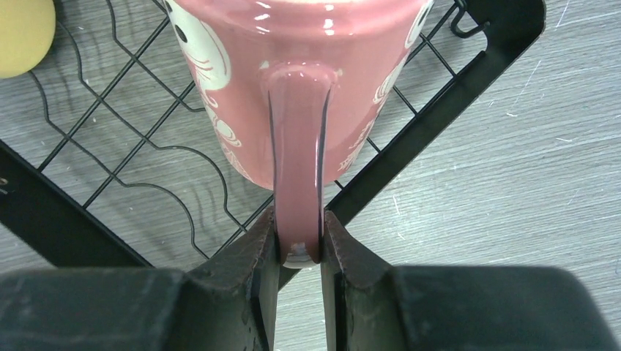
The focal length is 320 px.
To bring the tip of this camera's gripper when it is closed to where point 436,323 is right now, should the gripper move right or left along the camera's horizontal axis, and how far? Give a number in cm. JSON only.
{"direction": "right", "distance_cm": 1.6}

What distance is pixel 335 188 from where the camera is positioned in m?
0.24

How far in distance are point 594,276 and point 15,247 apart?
18.69 inches

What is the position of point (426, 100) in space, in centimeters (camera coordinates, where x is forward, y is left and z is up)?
(23.5, -8.9, 5.9)

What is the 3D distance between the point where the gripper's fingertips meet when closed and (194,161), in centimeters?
11.9

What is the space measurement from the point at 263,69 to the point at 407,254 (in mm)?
208

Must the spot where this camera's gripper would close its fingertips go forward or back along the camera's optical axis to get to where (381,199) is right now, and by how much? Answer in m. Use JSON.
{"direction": "forward", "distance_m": 0.099}

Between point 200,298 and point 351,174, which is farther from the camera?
point 351,174

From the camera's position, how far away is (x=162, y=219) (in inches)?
9.66

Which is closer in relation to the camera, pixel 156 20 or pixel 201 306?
pixel 201 306

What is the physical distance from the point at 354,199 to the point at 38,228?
186 millimetres

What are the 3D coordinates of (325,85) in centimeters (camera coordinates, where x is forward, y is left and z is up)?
(10.1, -0.6, 3.0)

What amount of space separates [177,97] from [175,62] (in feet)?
0.08

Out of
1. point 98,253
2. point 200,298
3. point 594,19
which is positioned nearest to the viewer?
point 200,298

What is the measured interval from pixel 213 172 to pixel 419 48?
173 mm

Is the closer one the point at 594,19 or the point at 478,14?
the point at 478,14

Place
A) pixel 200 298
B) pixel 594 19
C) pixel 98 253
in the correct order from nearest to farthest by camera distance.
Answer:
pixel 200 298
pixel 98 253
pixel 594 19

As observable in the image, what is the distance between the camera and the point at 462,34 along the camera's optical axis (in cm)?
22.3

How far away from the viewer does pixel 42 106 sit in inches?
8.95

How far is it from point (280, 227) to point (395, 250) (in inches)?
6.51

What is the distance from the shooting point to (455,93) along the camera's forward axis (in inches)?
7.85

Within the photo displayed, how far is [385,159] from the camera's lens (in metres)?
0.20

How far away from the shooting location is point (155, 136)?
0.23 m

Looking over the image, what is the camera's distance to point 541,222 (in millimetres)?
256

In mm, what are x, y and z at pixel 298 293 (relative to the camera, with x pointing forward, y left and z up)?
(261, 7, -95)

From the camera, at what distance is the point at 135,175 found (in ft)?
0.77

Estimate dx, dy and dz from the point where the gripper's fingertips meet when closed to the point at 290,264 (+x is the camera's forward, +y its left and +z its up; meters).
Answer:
(-0.022, 0.004, -0.016)
